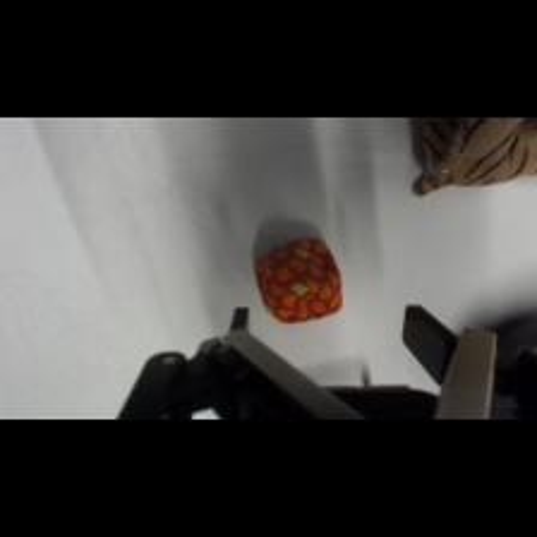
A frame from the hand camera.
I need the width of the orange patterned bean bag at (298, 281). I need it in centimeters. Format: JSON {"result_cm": 5.6}
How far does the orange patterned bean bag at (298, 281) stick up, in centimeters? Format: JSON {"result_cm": 5.3}
